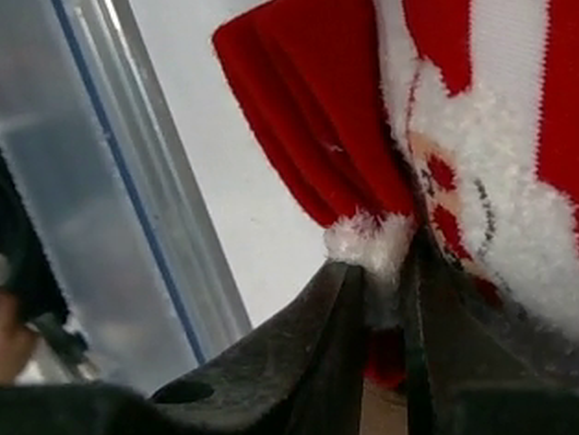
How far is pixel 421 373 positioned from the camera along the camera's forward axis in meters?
0.082

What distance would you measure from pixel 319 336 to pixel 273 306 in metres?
0.162

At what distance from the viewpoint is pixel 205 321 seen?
0.338m

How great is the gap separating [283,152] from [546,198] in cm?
5.1

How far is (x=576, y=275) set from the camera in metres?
0.099

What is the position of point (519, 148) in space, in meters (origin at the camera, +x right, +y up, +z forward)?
(0.033, 0.010, 0.100)

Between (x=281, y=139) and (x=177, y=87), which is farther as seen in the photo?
(x=177, y=87)

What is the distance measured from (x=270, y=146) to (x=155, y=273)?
0.806 ft

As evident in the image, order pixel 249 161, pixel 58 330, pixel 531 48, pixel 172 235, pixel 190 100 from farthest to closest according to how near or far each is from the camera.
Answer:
pixel 58 330 → pixel 172 235 → pixel 190 100 → pixel 249 161 → pixel 531 48

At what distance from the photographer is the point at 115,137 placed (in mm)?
341

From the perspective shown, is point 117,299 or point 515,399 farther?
point 117,299

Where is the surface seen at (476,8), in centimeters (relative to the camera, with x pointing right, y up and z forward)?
(2.6, 3.0, 9.9)

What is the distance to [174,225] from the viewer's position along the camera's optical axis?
32.0 centimetres

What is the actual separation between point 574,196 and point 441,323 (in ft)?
0.082

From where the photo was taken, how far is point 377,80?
12.5 centimetres

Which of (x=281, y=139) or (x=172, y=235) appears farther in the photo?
(x=172, y=235)

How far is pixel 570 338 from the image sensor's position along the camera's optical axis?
0.103 metres

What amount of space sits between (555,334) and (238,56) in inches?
2.69

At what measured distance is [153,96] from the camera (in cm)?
28.1

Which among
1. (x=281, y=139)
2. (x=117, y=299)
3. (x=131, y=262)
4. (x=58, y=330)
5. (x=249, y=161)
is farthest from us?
(x=58, y=330)

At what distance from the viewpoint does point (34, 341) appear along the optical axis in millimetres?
1026

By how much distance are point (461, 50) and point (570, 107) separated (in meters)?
0.021

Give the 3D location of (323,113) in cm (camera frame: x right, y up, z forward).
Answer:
(0.6, 1.8, 12.5)
